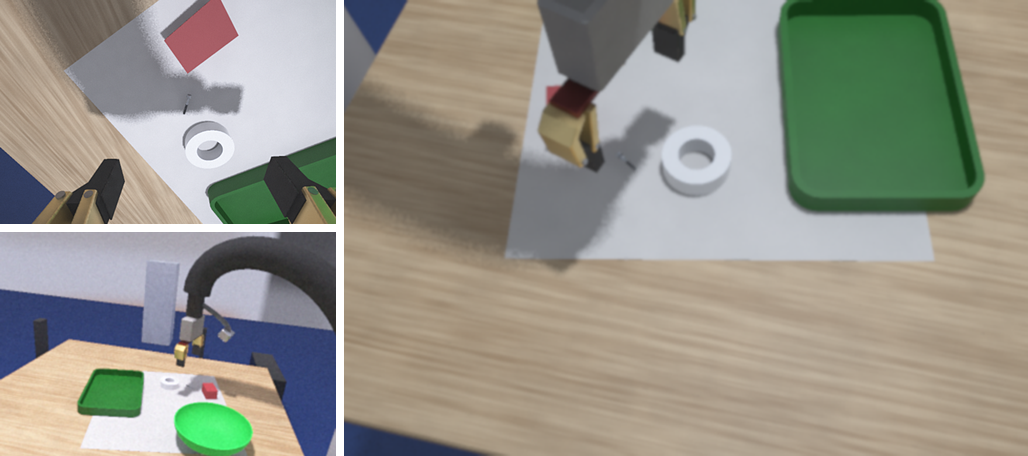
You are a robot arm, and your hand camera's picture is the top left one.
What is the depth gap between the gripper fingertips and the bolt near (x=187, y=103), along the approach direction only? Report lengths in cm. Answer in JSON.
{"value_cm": 8.5}
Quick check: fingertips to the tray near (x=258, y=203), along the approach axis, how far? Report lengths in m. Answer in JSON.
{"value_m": 0.087}
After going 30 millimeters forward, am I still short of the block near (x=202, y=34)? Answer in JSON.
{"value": true}
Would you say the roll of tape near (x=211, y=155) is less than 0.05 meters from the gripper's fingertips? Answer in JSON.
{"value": false}
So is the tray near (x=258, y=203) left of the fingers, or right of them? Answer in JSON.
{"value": "right"}
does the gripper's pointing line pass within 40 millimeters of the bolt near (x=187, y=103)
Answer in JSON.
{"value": true}
